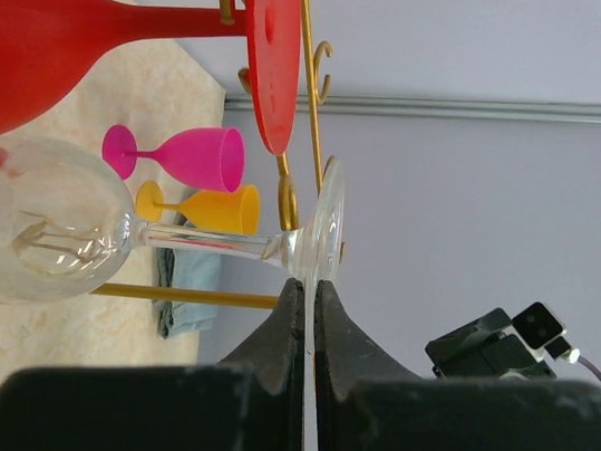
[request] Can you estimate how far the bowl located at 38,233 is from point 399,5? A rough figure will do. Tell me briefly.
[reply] Around 57 centimetres.
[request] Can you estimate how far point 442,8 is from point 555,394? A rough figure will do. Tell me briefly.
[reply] Around 65 centimetres.
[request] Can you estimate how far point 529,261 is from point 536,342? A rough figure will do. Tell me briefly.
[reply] Around 40 centimetres.
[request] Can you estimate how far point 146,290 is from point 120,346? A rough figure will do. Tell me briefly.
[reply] Around 34 centimetres.
